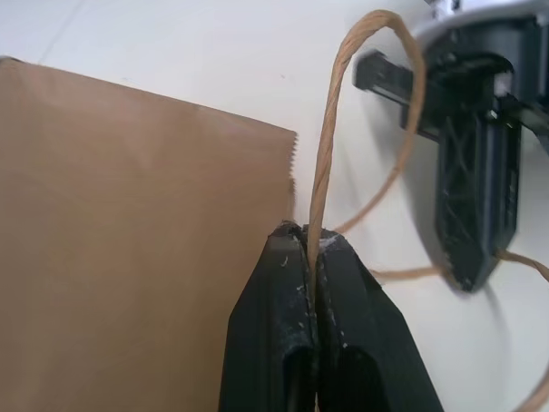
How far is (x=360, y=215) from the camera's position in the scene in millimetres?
181

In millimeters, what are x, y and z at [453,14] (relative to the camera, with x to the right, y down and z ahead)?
(66, -70, 130)

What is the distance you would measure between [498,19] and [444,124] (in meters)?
0.042

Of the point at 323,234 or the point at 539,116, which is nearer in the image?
the point at 323,234

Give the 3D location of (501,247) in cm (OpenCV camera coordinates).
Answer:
(9.0, 1.6, 14.1)

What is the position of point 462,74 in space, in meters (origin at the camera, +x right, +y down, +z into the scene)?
(0.073, -0.051, 0.139)

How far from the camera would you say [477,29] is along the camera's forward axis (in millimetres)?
129

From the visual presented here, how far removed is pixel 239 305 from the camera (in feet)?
0.221

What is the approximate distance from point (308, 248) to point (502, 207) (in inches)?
4.08

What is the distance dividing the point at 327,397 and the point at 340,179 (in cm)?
14.5

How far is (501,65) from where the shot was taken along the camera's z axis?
0.129 metres

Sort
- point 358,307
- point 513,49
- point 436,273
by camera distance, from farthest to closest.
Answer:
point 436,273 > point 513,49 > point 358,307

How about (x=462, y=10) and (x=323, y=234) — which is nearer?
(x=323, y=234)

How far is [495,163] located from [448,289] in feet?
0.180

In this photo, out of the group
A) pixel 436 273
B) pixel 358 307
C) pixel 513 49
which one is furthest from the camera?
pixel 436 273

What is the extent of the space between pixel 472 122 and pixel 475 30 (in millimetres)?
33

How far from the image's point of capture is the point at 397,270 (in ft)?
0.524

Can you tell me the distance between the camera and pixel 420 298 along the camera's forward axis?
15.1cm

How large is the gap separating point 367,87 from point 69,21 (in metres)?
0.392

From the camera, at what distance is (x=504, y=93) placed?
0.425 ft

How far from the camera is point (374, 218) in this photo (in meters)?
0.179

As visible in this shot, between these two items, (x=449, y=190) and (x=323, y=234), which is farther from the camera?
(x=449, y=190)

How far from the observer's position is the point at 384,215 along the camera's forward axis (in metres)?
0.179
